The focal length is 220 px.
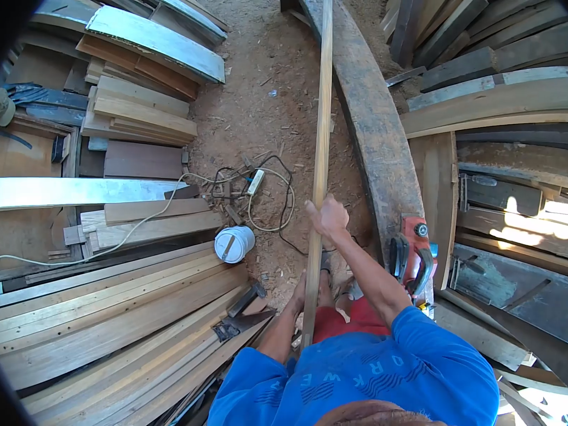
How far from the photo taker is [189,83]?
4.241 feet

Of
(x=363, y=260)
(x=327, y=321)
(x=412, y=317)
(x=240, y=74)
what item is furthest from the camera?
(x=240, y=74)

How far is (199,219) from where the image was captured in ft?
4.059

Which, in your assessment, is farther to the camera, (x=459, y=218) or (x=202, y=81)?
(x=202, y=81)

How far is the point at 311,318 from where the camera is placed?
569mm

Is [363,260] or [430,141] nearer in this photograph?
[363,260]

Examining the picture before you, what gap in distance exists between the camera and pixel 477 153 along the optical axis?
648mm

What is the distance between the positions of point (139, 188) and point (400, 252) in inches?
50.54

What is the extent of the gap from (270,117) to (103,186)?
1.091 metres

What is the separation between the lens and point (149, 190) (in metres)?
1.109

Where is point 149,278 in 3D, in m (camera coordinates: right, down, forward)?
(-0.604, 0.286, 0.808)

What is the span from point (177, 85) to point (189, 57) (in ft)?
0.709

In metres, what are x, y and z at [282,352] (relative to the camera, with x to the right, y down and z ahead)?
(-0.011, 0.350, 0.471)

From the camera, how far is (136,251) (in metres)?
0.937

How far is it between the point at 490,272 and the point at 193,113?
1.998 metres

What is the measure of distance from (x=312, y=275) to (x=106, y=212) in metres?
0.949

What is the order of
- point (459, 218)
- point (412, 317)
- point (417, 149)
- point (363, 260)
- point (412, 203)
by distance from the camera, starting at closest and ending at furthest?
point (412, 317) < point (363, 260) < point (412, 203) < point (459, 218) < point (417, 149)

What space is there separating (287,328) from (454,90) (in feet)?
3.798

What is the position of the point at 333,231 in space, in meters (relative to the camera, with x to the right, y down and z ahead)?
(0.114, 0.042, 0.496)

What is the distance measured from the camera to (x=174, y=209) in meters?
1.127

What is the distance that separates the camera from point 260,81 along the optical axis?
1.349 m

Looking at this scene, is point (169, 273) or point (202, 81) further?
point (202, 81)

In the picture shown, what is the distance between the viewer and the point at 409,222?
596 mm
